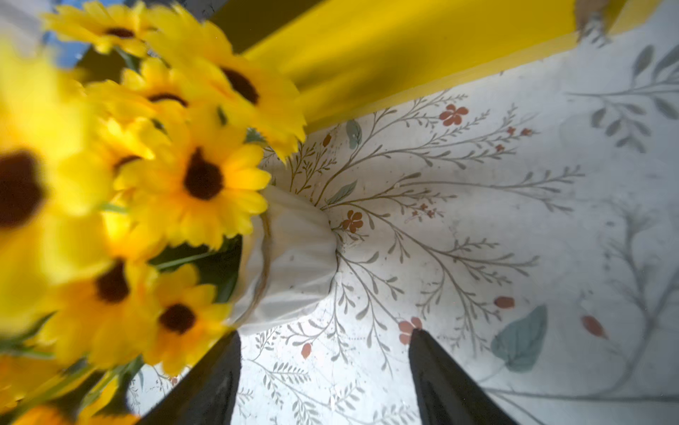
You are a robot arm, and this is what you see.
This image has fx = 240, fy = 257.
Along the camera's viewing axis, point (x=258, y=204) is 8 centimeters out.
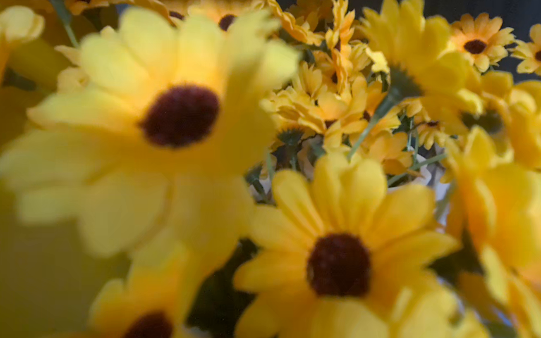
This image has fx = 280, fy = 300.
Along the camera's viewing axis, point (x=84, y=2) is 11 centimeters out.
